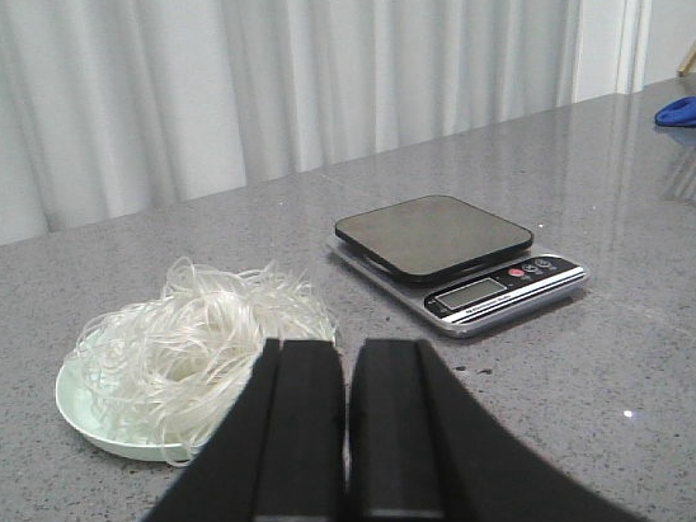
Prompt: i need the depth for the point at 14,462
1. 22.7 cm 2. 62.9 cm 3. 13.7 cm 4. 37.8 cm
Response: 4. 37.8 cm

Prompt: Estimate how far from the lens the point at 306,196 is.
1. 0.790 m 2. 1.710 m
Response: 1. 0.790 m

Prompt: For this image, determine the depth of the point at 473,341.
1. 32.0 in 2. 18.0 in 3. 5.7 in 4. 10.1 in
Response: 2. 18.0 in

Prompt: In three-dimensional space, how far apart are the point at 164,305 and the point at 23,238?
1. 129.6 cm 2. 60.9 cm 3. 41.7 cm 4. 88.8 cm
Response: 3. 41.7 cm

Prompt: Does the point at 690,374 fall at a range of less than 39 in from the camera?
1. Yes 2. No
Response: 1. Yes

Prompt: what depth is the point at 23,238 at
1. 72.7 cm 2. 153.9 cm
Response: 1. 72.7 cm

